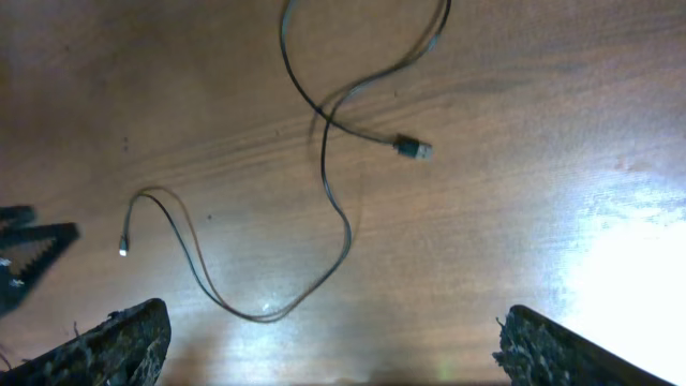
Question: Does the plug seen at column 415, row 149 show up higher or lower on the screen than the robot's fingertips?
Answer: Higher.

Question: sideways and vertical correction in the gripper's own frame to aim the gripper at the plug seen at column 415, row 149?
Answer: 6.7 cm right, 2.5 cm down.

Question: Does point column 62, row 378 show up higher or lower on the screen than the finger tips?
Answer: Lower.

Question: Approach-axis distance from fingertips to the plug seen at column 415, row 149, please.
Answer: 23.2 cm.

